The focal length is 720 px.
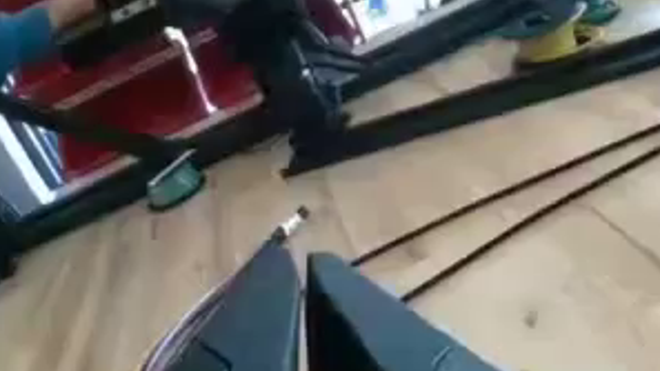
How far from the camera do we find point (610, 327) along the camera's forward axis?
33.7cm

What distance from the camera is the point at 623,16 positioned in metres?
0.634

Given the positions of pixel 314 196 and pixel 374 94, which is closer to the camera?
pixel 314 196

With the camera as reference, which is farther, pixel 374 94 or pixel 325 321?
pixel 374 94

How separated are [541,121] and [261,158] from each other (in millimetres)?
273

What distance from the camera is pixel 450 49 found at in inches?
29.50

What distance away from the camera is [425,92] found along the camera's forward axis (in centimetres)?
67.3

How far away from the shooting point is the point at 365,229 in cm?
49.7

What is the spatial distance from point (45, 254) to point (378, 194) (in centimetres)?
37.5

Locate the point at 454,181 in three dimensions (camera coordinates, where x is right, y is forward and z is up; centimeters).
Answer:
(8.3, 50.7, 0.3)

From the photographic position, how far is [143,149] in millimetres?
736

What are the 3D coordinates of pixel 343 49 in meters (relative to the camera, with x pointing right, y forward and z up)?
(0.012, 0.742, 0.140)

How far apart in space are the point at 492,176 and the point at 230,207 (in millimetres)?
235

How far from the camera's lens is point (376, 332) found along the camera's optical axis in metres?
0.077

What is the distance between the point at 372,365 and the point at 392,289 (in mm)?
360

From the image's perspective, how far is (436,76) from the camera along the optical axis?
0.693 metres

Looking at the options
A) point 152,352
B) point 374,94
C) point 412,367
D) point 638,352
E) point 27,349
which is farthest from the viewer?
point 374,94

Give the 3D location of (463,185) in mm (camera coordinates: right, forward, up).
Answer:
(87, 497, 0)

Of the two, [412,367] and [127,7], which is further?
[127,7]

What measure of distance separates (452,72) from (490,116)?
0.417 feet

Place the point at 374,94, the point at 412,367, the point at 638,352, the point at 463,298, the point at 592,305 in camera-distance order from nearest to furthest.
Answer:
the point at 412,367 → the point at 638,352 → the point at 592,305 → the point at 463,298 → the point at 374,94

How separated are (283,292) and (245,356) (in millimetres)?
18

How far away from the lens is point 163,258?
58.8 cm
